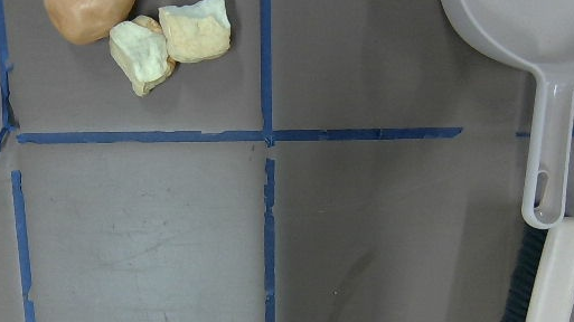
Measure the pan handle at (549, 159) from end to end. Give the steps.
Actual size ≈ 12.8 cm
Edges: (541, 228), (559, 76)
Size in pixels = sqrt((559 - 541)^2 + (228 - 76)^2) = 153 px
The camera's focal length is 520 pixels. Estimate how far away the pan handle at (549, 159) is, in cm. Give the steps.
Depth = focal length * actual size / size in pixels = 520 * 12.8 / 153 = 43.5 cm
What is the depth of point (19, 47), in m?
0.468
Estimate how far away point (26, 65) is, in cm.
47.1
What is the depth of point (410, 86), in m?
0.483
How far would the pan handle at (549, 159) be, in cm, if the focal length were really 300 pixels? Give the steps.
Depth = focal length * actual size / size in pixels = 300 * 12.8 / 153 = 25.1 cm
